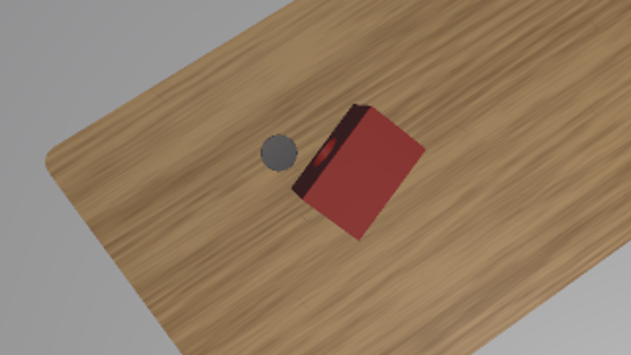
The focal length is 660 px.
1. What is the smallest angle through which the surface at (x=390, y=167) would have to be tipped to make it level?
about 0 deg
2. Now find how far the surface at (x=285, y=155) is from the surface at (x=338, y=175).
about 5.0 cm
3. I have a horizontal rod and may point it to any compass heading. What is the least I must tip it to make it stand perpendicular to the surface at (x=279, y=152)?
about 90 deg
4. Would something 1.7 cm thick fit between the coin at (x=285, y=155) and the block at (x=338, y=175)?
no
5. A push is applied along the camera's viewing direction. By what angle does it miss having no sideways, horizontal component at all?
about 13 deg
